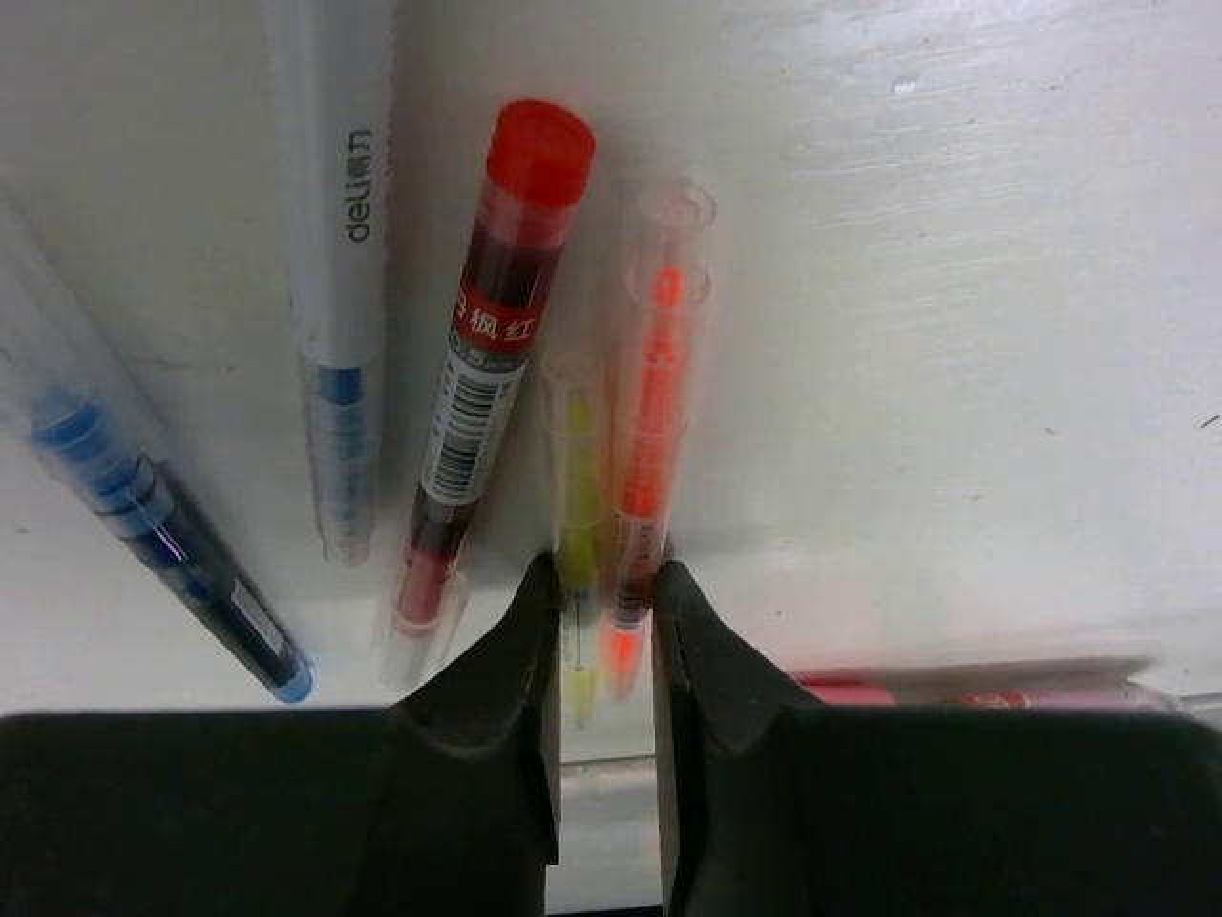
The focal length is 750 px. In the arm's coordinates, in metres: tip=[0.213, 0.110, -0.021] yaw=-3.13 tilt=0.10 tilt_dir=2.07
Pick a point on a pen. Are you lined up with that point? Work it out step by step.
Pen: pixel (69, 402)
Going straight down, the gripper lands at: (610, 576)
Error right in the picture ≈ -0.066 m
Error up in the picture ≈ 0.064 m
Picture right, in the arm's axes = (cos(yaw), sin(yaw)) = (cos(-3.13), sin(-3.13)) = (-1.000, -0.012)
Picture up, in the arm's axes = (-sin(yaw), cos(yaw)) = (0.012, -1.000)
Move = error right * picture right + error up * picture up = -0.066 * (-1.000, -0.012) + 0.064 * (0.012, -1.000) = (0.067, -0.063) m
New position = tip + move = (0.213, 0.110) + (0.067, -0.063) = (0.280, 0.047) m
Length of the move = sqrt(0.067^2 + (-0.063)^2) = 0.092 m
Lined up (within 0.02 m)? 0.092 >= 0.02, so no
